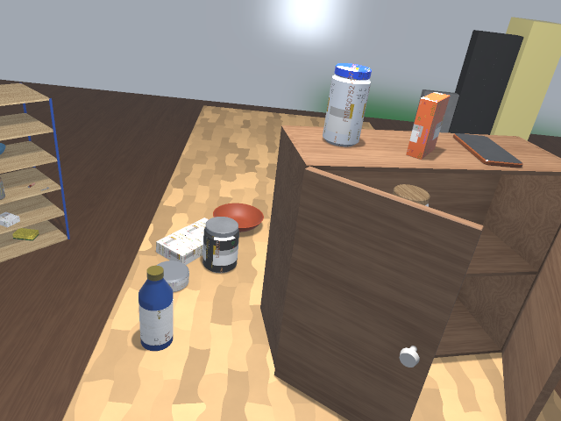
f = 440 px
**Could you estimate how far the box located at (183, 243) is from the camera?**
about 1142 mm

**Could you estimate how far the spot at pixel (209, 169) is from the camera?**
about 1654 mm

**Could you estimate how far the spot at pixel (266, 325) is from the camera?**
about 944 mm

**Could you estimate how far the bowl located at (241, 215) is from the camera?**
about 1357 mm

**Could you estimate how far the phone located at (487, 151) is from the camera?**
about 785 mm

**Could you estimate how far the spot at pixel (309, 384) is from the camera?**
about 796 mm

